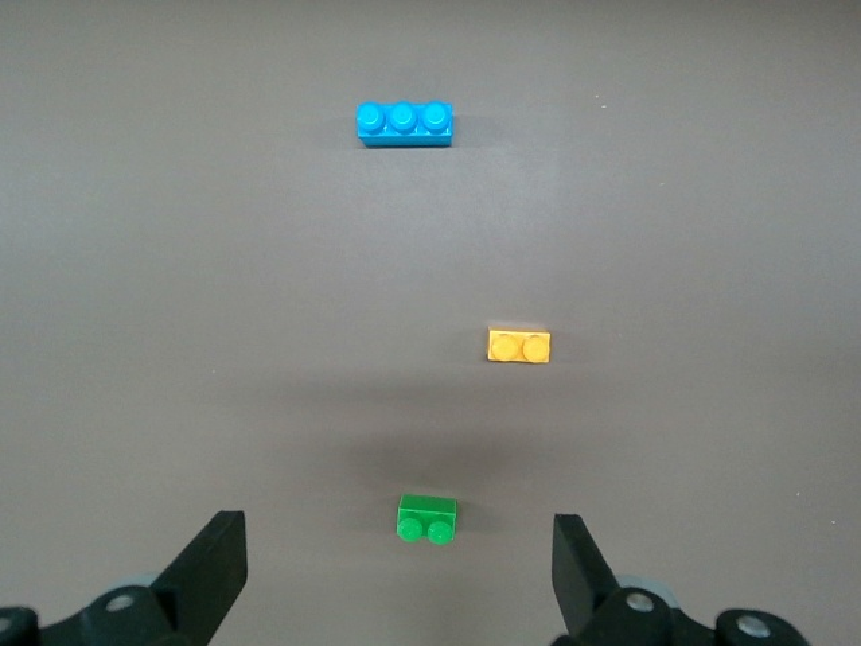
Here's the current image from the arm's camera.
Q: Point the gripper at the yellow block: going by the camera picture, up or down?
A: Up.
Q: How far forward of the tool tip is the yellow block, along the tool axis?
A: 368mm.
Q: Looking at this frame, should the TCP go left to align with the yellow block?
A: No.
